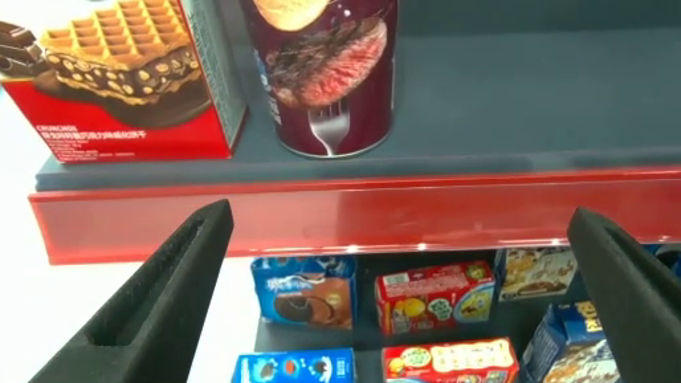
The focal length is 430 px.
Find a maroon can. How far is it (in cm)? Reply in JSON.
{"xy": [322, 39], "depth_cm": 17.8}
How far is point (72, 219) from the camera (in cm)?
22.0
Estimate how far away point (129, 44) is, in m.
0.18
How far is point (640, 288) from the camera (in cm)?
9.3
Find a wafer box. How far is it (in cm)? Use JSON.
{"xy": [114, 70], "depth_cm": 18.7}
